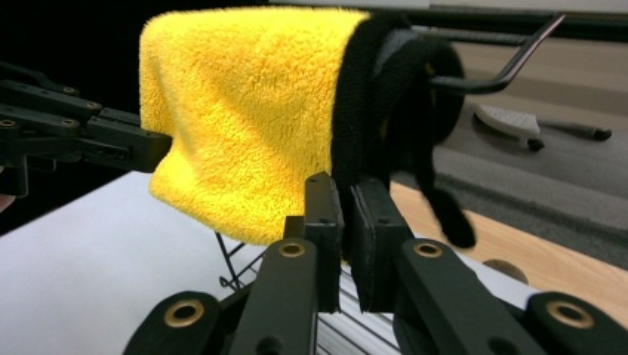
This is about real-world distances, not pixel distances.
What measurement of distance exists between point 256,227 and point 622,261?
138.7 cm

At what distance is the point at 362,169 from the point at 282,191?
48 millimetres

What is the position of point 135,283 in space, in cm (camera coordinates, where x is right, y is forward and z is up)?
(-20.4, 36.7, -12.2)

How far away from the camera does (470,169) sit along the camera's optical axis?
1477mm

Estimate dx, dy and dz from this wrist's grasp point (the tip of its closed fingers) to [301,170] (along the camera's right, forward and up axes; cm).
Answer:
(-1.4, 2.3, 0.9)

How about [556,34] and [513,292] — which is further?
[556,34]

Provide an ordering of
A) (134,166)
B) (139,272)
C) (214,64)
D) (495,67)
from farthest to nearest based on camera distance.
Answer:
(495,67), (139,272), (134,166), (214,64)

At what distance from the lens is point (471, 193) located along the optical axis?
135.6 cm

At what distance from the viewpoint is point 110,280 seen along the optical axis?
1.228 ft

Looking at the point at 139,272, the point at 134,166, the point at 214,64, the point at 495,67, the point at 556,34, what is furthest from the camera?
the point at 495,67

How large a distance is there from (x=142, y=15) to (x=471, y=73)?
1.33 m

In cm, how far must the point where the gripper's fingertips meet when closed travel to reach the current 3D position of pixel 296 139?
3.6

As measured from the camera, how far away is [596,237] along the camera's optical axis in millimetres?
1121

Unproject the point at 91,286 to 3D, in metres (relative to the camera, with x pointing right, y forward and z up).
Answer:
(-0.258, 0.370, -0.127)

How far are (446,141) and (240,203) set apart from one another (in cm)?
169.8

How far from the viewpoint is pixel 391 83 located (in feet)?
0.33

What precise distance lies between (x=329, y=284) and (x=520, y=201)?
57.83 inches

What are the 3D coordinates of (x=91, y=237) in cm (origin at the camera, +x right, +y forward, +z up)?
(-30.2, 43.3, -8.2)

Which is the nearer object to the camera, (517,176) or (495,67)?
(495,67)

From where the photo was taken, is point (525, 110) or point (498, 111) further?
point (498, 111)

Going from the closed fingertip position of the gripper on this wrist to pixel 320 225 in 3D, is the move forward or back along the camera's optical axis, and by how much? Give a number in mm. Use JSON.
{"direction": "back", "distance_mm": 38}

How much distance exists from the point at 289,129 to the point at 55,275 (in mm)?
414

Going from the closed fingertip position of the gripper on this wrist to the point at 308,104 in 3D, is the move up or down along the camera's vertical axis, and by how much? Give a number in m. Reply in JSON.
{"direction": "up", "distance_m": 0.036}

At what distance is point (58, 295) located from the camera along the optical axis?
364 mm

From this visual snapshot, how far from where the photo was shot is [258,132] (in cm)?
14.8

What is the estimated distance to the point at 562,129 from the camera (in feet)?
5.45

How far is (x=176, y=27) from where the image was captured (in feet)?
0.52
